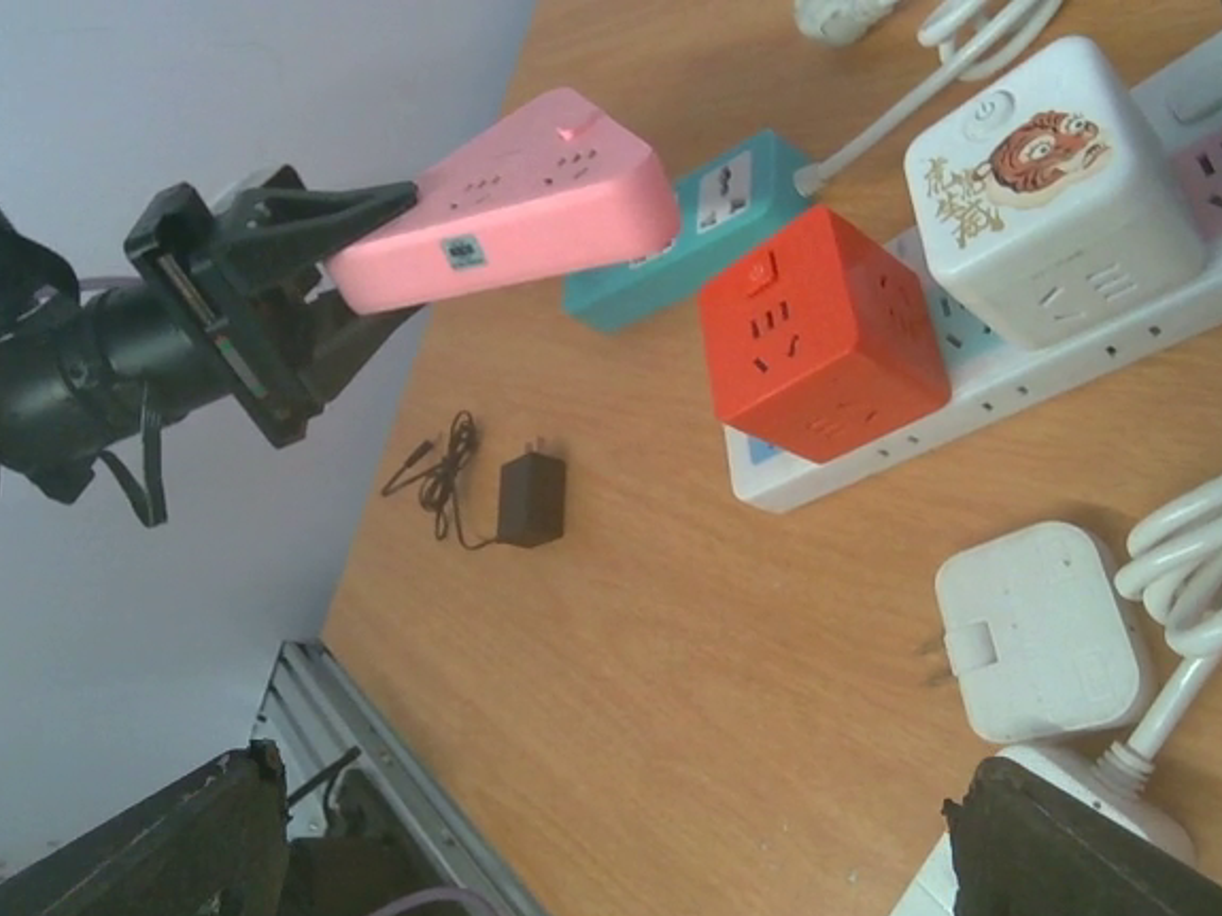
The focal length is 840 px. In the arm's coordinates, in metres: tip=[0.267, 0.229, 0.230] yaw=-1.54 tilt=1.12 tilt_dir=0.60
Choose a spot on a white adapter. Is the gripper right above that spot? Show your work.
White adapter: at (1048, 657)
Going straight down, the gripper lands at: (1203, 838)
Error right in the picture ≈ -0.024 m
Error up in the picture ≈ 0.053 m
Picture right, in the arm's axes = (cos(yaw), sin(yaw)) = (cos(-1.54), sin(-1.54)) = (0.031, -1.000)
Picture up, in the arm's axes = (-sin(yaw), cos(yaw)) = (1.000, 0.031)
Move = error right × picture right + error up × picture up = -0.024 × (0.031, -1.000) + 0.053 × (1.000, 0.031) = (0.052, 0.026) m
Goal = tip + move = (0.267, 0.229) + (0.052, 0.026) = (0.319, 0.255) m
Distance to move = √(0.052² + 0.026²) = 0.058 m
Lined up (within 0.02 m)? 0.058 ≥ 0.02, so no
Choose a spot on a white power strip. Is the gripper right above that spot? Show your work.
White power strip: at (999, 381)
Going straight down, the gripper lands at: (1203, 838)
Error right in the picture ≈ -0.017 m
Error up in the picture ≈ 0.142 m
Picture right, in the arm's axes = (cos(yaw), sin(yaw)) = (cos(-1.54), sin(-1.54)) = (0.031, -1.000)
Picture up, in the arm's axes = (-sin(yaw), cos(yaw)) = (1.000, 0.031)
Move = error right × picture right + error up × picture up = -0.017 × (0.031, -1.000) + 0.142 × (1.000, 0.031) = (0.141, 0.021) m
Goal = tip + move = (0.267, 0.229) + (0.141, 0.021) = (0.408, 0.250) m
Distance to move = √(0.141² + 0.021²) = 0.143 m
Lined up (within 0.02 m)? 0.143 ≥ 0.02, so no
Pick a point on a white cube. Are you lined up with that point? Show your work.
White cube: at (1057, 224)
Going straight down, the gripper lands at: (1203, 838)
Error right in the picture ≈ 0.026 m (measured parallel to the ground, though from here the point appears left of the landing spot)
Error up in the picture ≈ 0.144 m
Picture right, in the arm's axes = (cos(yaw), sin(yaw)) = (cos(-1.54), sin(-1.54)) = (0.031, -1.000)
Picture up, in the arm's axes = (-sin(yaw), cos(yaw)) = (1.000, 0.031)
Move = error right × picture right + error up × picture up = 0.026 × (0.031, -1.000) + 0.144 × (1.000, 0.031) = (0.145, -0.022) m
Goal = tip + move = (0.267, 0.229) + (0.145, -0.022) = (0.412, 0.207) m
Distance to move = √(0.145² + (-0.022)²) = 0.147 m
Lined up (within 0.02 m)? 0.147 ≥ 0.02, so no
